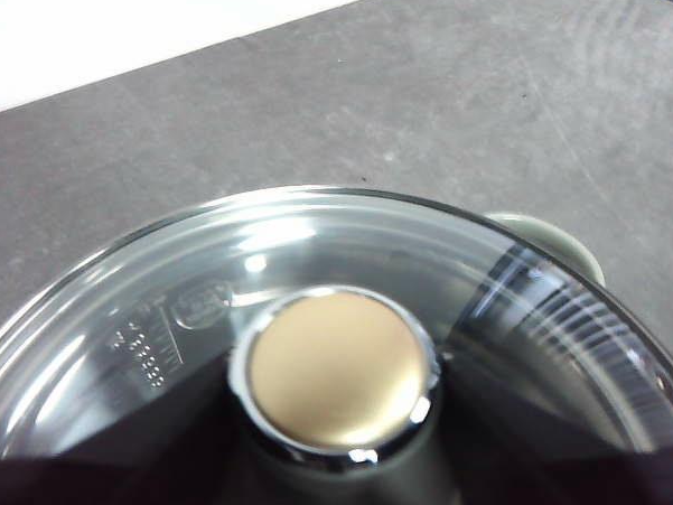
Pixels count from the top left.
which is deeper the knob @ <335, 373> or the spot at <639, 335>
spot at <639, 335>
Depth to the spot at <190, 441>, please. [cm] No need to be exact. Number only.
9
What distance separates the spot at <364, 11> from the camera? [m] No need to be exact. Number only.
0.66
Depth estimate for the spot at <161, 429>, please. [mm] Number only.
87
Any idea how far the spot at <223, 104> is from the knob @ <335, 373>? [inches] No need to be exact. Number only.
18
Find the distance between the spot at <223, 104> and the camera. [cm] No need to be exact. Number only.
52
